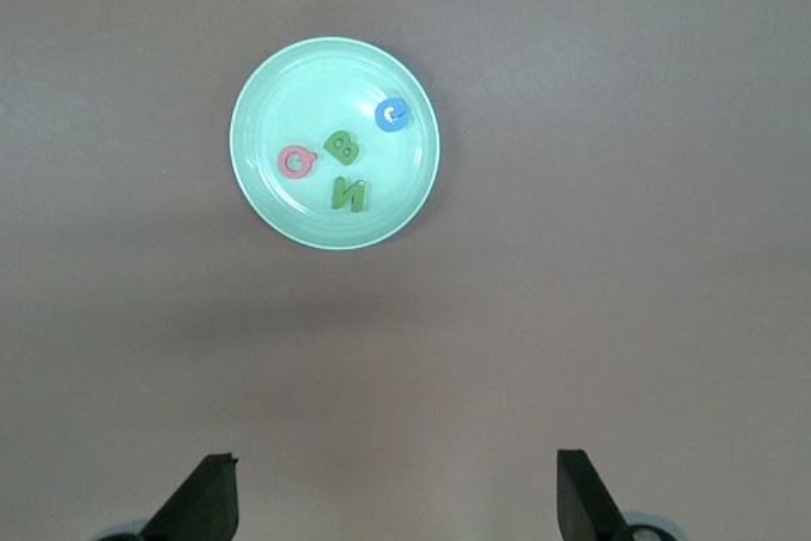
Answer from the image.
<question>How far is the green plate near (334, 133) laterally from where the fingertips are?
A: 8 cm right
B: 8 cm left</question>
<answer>B</answer>
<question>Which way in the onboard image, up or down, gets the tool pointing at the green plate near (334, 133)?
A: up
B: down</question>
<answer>A</answer>
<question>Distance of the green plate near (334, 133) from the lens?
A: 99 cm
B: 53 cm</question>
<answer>B</answer>
